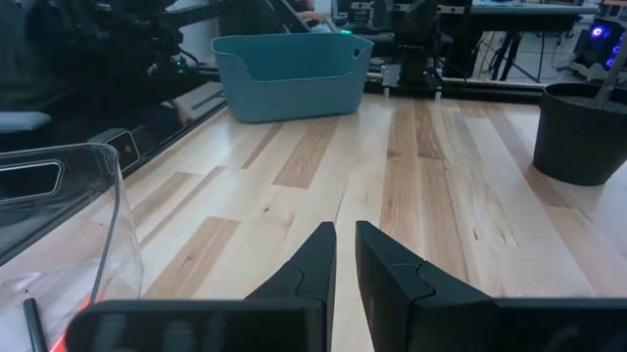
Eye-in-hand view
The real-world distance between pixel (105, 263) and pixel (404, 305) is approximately 17.0cm.
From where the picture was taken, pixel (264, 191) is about 38.0cm away.
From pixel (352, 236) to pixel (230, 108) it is 34.4cm.
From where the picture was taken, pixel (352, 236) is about 31.4cm away.
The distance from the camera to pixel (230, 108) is 54.6cm.
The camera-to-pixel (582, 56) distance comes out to 395.5cm.
